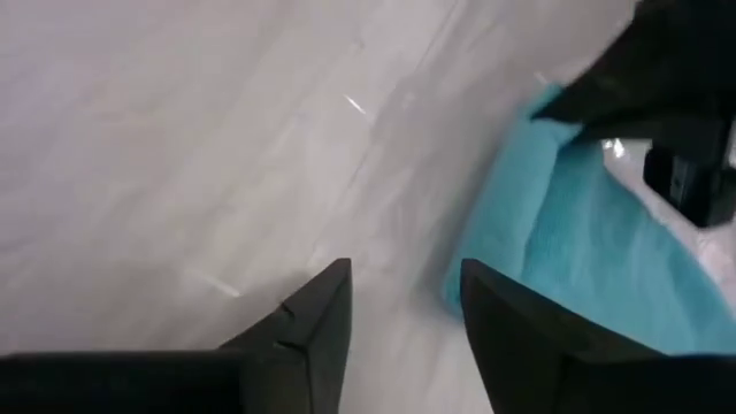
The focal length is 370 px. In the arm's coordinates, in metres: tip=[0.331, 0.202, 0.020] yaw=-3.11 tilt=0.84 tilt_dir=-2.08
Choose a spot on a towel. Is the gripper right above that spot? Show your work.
Towel: at (564, 230)
Going straight down, the gripper lands at: (355, 283)
Offset right in the image: about 0.131 m
Offset up in the image: about 0.038 m
Image right, in the arm's axes = (cos(yaw), sin(yaw)) = (cos(-3.11), sin(-3.11)) = (-1.000, -0.032)
Image up, in the arm's axes = (-sin(yaw), cos(yaw)) = (0.032, -1.000)
Move = offset right * image right + offset up * image up = 0.131 * (-1.000, -0.032) + 0.038 * (0.032, -1.000) = (-0.130, -0.042) m
Target = tip + move = (0.331, 0.202) + (-0.130, -0.042) = (0.201, 0.160) m
Distance to move = sqrt((-0.130)^2 + (-0.042)^2) = 0.137 m
Lined up (within 0.02 m)? 0.137 >= 0.02, so no
